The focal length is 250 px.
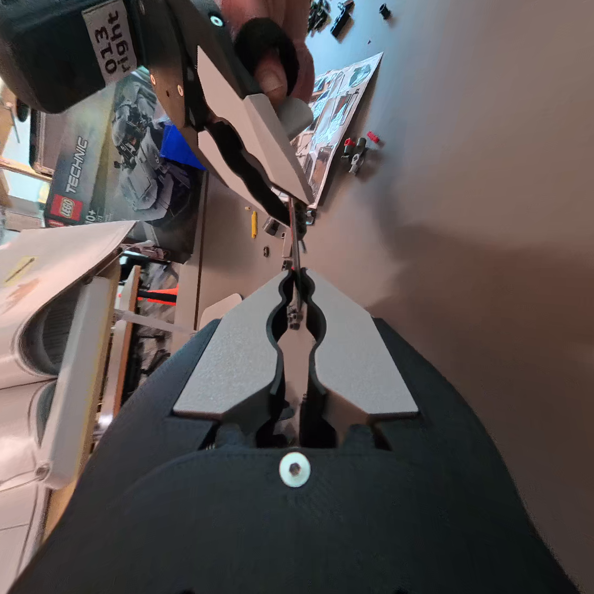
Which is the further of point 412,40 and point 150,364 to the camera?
point 150,364

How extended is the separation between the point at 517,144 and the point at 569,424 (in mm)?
145

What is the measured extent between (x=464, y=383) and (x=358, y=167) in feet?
0.624

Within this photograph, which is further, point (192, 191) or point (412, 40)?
point (192, 191)

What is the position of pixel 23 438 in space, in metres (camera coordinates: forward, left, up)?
(0.221, 0.243, -0.126)

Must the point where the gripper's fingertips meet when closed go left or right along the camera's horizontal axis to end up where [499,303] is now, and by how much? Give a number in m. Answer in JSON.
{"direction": "right", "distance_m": 0.109}

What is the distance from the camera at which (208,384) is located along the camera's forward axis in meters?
0.070

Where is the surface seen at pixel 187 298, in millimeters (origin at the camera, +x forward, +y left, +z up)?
(585, 258, -3)

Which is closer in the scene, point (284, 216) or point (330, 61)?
point (284, 216)

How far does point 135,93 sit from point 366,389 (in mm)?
784

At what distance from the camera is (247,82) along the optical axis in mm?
134

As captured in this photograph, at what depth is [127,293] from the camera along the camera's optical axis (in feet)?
5.434

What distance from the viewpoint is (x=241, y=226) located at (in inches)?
16.19

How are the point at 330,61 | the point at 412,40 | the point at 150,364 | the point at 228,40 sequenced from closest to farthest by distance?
the point at 228,40, the point at 412,40, the point at 330,61, the point at 150,364

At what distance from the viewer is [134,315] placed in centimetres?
33.7

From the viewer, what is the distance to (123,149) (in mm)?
532

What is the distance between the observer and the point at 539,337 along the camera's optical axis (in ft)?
0.395

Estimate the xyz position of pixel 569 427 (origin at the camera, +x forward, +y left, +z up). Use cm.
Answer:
(10.9, -11.9, -5.7)

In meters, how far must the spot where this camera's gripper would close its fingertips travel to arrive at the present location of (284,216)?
0.050

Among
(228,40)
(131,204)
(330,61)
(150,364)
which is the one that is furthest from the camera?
(150,364)

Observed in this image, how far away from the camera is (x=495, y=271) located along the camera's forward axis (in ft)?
0.453

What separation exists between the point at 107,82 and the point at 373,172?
7.97 inches

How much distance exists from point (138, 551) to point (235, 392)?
0.108ft

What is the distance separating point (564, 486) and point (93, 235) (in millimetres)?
490

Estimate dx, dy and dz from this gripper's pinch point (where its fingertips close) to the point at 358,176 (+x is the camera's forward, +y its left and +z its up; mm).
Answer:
(76, -56, 95)

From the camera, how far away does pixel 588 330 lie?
109mm

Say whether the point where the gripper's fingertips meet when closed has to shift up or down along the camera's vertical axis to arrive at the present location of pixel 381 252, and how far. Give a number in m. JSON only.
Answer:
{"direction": "up", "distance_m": 0.020}
